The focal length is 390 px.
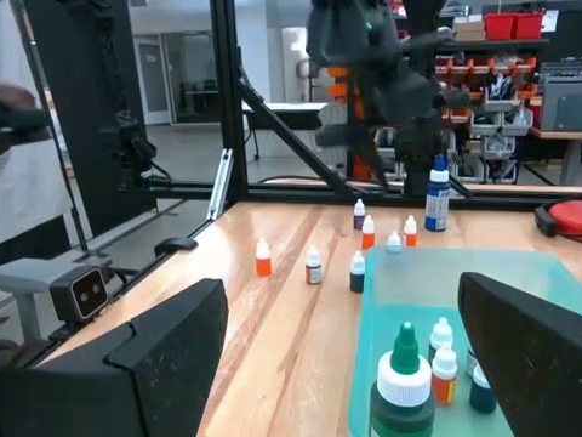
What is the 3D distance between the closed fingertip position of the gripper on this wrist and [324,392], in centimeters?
23.7

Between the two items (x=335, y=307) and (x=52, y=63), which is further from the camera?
(x=52, y=63)

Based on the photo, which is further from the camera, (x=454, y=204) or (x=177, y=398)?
(x=454, y=204)

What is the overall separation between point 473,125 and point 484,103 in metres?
0.120

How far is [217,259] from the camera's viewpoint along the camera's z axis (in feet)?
1.828

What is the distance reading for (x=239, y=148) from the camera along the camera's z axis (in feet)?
2.549

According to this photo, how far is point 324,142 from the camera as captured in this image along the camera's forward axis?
43.4 cm

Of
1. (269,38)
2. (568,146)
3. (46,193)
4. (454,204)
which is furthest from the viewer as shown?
(269,38)

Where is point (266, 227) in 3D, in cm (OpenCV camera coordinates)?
(-4.1, 1.5, 66.7)

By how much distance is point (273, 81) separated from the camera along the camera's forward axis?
440.4 centimetres

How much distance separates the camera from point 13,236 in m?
2.132

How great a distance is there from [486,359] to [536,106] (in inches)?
89.95

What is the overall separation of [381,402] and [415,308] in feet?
0.741

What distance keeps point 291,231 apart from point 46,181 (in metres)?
2.154

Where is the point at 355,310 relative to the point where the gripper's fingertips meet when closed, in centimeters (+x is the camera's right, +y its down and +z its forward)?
(5.6, 8.0, 31.3)

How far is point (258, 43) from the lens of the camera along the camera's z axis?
4327 millimetres

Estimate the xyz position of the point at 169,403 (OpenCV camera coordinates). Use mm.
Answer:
(-22, 33, 70)

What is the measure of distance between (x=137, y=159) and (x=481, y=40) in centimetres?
172.3

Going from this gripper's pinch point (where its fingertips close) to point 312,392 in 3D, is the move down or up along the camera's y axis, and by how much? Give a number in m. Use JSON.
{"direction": "down", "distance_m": 0.120}

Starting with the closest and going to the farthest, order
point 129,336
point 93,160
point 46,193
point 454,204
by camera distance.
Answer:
point 129,336 < point 454,204 < point 46,193 < point 93,160

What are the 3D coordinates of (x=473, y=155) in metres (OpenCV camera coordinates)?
(0.992, -0.339, 2.096)

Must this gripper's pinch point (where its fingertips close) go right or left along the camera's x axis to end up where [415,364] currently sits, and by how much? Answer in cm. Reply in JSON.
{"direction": "right", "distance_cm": 5.1}

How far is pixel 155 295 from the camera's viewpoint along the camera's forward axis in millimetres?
469

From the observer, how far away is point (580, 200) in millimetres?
641

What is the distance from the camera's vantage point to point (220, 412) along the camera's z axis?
300 millimetres

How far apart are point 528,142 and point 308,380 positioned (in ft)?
7.610

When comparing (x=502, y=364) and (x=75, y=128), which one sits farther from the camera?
(x=75, y=128)
